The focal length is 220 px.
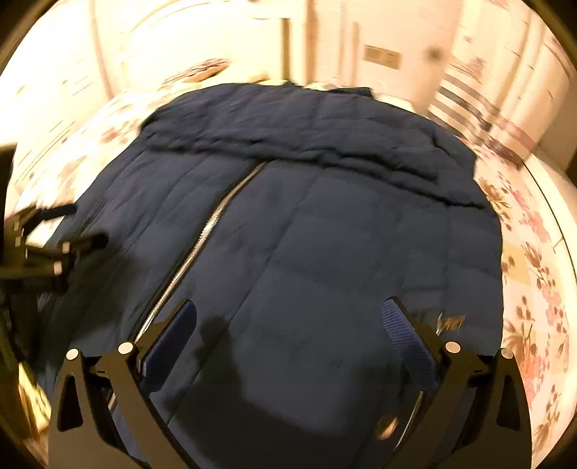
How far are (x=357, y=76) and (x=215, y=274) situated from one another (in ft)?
3.634

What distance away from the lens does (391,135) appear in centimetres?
19.0

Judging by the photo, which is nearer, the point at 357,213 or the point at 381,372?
the point at 381,372

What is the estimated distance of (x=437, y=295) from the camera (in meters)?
0.139

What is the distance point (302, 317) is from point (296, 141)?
0.551 feet

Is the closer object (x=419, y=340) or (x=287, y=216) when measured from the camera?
(x=419, y=340)

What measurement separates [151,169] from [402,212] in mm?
279

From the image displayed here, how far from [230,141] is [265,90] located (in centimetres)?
11.3

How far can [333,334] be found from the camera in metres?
0.126

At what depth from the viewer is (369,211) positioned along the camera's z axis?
18.1cm

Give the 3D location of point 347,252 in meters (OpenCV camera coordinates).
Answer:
(0.043, 0.010, 0.162)

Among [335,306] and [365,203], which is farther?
[365,203]

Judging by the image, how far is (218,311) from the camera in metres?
0.132

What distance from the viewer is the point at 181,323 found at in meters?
0.090

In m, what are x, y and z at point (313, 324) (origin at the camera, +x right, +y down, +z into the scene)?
(0.015, 0.053, 0.131)

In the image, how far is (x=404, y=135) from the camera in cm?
19.0

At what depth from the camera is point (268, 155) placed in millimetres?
219
